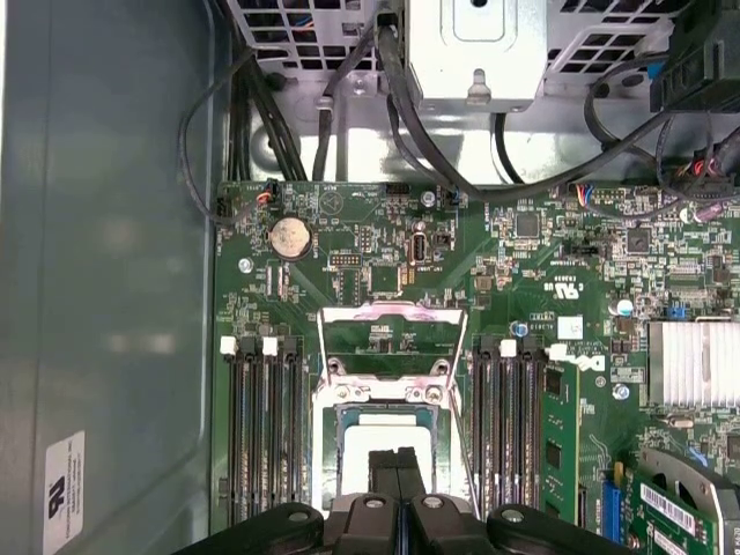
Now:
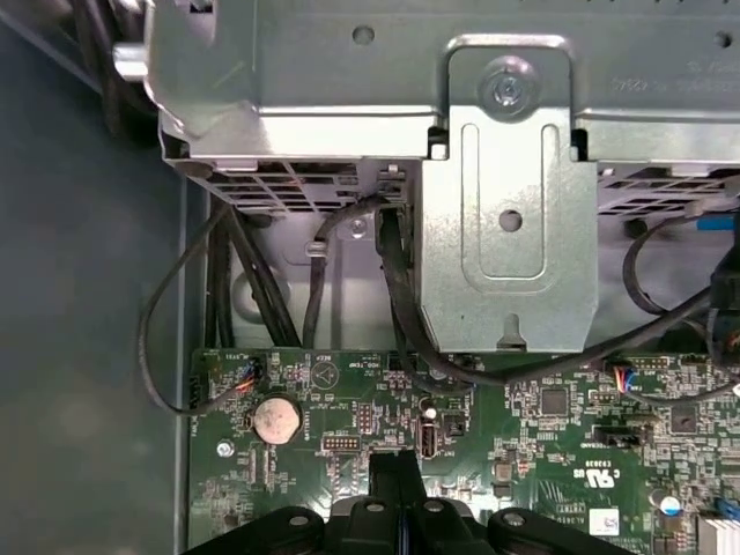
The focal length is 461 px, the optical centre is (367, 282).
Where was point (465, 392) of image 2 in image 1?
[451, 216]
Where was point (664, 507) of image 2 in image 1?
[619, 309]
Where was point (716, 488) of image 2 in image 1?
[665, 299]
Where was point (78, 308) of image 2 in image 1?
[139, 74]
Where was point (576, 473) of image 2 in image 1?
[546, 286]
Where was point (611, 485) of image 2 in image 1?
[576, 296]
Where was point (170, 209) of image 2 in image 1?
[202, 52]
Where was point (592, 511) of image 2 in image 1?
[560, 319]
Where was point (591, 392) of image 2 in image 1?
[559, 218]
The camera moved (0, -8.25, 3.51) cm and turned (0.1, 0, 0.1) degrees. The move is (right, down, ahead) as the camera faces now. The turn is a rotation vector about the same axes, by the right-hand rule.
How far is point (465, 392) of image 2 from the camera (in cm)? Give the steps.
In image 1: (451, 216)
Lens distortion: small
With the camera's turn undone = (451, 216) rotated by (-0.1, 0, -0.1) degrees = (451, 217)
Disparity in y = 217 - 392 = -175 px
Pixels from centre = 217 - 282 = -65 px
Depth = (focal length * move down - pixels from centre * move ahead) / disparity = (461 * (-8.25) - (-65) * 3.51) / (-175) = (-3803.25 - (-228.15)) / (-175) = -3575.1 / (-175) = 20.4 cm
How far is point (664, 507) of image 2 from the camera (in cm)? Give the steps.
In image 1: (619, 309)
Lens distortion: small
With the camera's turn undone = (619, 309) rotated by (-0.1, 0, -0.1) degrees = (619, 309)
Disparity in y = 309 - 507 = -198 px
Pixels from centre = 309 - 282 = 27 px
Depth = (focal length * move down - pixels from centre * move ahead) / disparity = (461 * (-8.25) - 27 * 3.51) / (-198) = (-3803.25 - 94.77) / (-198) = -3898.02 / (-198) = 19.7 cm
